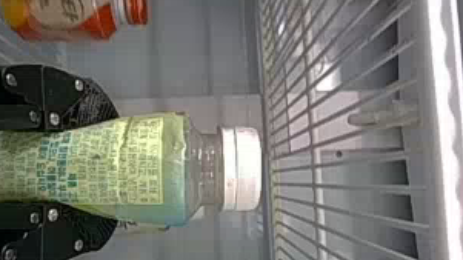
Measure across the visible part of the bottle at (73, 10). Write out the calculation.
Real size ≈ 12.7 cm
Endpoints: (2, 10), (146, 10)
Size in the image = 146 - 2 = 144 px
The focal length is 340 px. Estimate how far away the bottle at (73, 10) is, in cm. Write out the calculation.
Depth = focal length · real size / size in the image = 340 · 12.7 / 144 = 30.0 cm
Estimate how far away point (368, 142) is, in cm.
47.8
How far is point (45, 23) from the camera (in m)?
0.31
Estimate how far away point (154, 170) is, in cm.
13.5
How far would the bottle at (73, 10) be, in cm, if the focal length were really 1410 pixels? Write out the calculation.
Depth = focal length · real size / size in the image = 1410 · 12.7 / 144 = 124.4 cm
